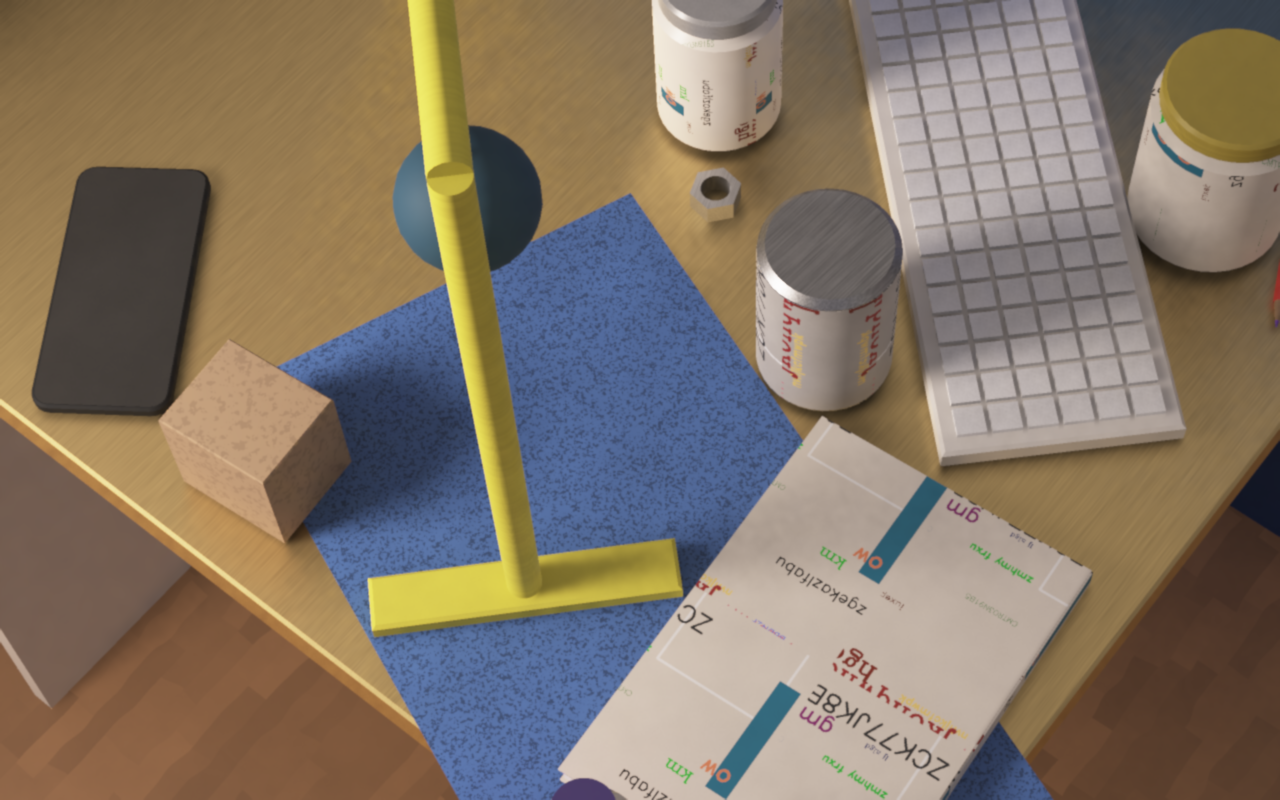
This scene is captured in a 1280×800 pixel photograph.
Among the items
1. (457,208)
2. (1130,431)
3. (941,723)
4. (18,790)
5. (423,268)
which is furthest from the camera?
(18,790)

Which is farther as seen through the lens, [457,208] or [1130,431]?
[1130,431]

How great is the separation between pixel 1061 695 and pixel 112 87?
2.151ft

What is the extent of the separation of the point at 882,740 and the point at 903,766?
17mm

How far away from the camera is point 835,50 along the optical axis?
1.424 m

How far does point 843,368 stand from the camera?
126.1 cm

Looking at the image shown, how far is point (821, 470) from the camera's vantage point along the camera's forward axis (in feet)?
4.158

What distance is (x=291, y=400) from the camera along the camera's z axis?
124.0 cm

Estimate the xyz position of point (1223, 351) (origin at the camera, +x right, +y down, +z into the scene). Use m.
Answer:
(0.316, -0.026, 1.312)

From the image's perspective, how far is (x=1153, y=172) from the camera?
4.240 feet

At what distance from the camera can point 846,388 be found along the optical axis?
1280 millimetres

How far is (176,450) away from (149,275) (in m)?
0.138

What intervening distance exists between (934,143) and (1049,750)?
75.3 cm

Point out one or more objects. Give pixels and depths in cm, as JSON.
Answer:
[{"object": "keyboard", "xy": [1013, 230], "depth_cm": 133.6}, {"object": "phone", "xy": [122, 292], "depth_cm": 134.8}]

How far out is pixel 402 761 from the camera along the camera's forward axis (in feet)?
6.496

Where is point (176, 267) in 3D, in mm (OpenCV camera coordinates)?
(-259, -74, 1355)

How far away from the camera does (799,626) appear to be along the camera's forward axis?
1224 mm
